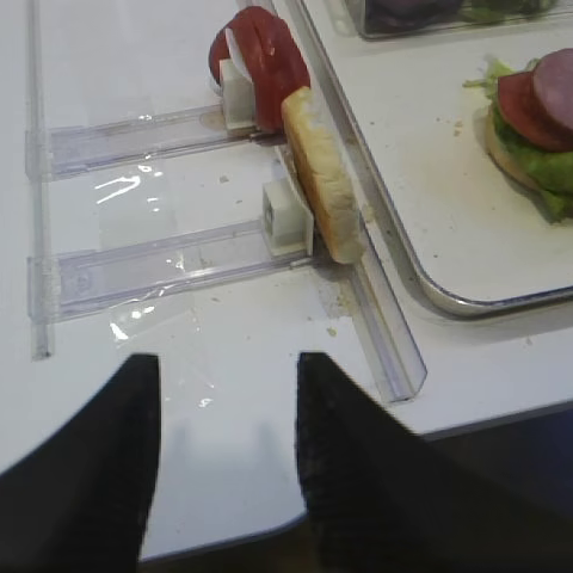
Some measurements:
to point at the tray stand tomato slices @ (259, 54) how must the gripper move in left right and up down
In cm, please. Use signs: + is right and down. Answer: 2.2, -5.7
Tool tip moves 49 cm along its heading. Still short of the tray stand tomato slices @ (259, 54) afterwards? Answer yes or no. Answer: No.
